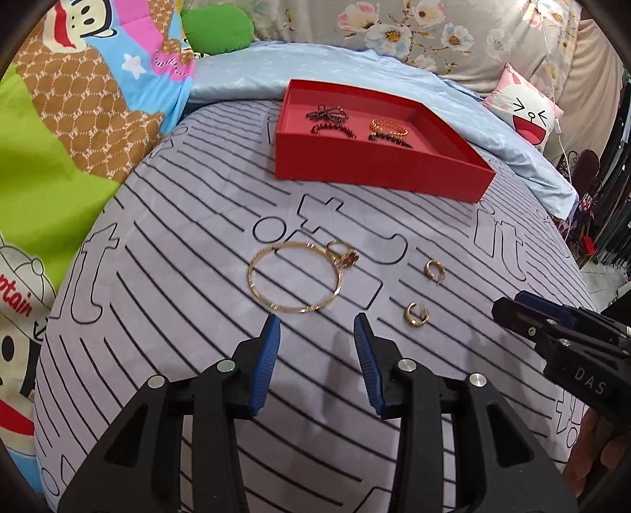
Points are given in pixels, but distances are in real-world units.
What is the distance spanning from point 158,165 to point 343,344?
0.254 meters

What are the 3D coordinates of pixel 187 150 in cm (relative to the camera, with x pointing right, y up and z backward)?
(-14.9, 12.2, -23.4)

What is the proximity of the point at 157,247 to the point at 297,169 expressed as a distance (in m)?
0.136

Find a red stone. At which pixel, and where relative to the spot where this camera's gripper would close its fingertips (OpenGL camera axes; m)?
(350, 257), offset (0.024, 0.034, -0.035)

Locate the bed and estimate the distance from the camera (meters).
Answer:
(178, 245), 0.159 meters

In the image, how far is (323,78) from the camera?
392mm

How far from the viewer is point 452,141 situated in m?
0.277

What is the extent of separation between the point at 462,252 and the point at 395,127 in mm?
254

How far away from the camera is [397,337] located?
0.141 meters

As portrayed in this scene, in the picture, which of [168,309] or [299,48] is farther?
[299,48]

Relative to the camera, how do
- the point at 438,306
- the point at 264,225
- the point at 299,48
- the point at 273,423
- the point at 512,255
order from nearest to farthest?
the point at 273,423
the point at 438,306
the point at 264,225
the point at 512,255
the point at 299,48

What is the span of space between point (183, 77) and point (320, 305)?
1.612ft

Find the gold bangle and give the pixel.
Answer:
(294, 278)

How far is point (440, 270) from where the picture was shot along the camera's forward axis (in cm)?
17.6

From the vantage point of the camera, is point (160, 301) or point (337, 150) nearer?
point (160, 301)

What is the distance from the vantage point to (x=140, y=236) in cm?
15.7

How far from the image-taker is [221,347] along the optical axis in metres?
0.123

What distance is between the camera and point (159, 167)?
8.35 inches

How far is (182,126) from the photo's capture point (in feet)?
0.909

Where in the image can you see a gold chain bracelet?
(389, 127)

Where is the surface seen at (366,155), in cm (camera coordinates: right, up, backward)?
(4.5, 8.8, -19.7)
